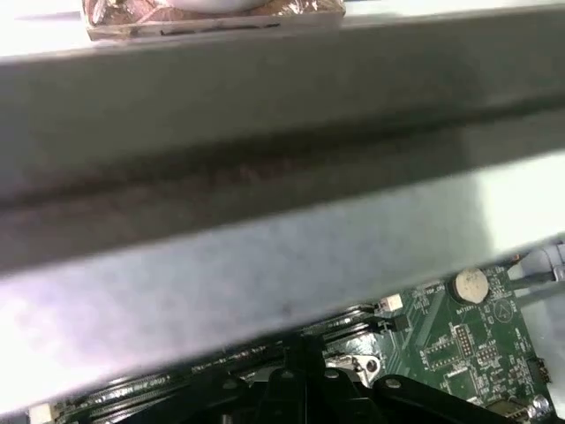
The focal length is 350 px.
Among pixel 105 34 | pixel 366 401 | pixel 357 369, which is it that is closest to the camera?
pixel 366 401

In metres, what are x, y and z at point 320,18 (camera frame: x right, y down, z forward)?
(0.026, -0.131, 0.228)

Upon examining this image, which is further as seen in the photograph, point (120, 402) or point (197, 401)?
point (120, 402)

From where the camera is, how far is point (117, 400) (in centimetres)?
14.8

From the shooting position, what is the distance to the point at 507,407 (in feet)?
0.58

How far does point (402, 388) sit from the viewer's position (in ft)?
0.33

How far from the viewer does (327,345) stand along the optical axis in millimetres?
166

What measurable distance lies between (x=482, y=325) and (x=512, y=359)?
0.03 meters

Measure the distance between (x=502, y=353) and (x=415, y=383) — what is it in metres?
0.12

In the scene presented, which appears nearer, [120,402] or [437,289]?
[120,402]

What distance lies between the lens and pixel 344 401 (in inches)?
3.65

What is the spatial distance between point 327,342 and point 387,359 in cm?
3.6

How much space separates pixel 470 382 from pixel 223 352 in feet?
0.43

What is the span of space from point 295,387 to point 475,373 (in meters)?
0.14

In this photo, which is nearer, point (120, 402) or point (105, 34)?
point (120, 402)

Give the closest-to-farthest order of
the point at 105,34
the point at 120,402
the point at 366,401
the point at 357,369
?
1. the point at 366,401
2. the point at 120,402
3. the point at 357,369
4. the point at 105,34

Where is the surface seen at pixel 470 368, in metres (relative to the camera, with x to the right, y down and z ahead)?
(0.102, 0.081, 0.185)

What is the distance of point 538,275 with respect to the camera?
22.4cm

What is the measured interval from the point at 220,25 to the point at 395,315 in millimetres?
195

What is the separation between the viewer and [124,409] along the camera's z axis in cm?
14.9

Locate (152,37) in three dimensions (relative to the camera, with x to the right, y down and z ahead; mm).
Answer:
(-78, -108, 209)

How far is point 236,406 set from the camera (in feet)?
0.32

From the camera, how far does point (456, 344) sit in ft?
0.61
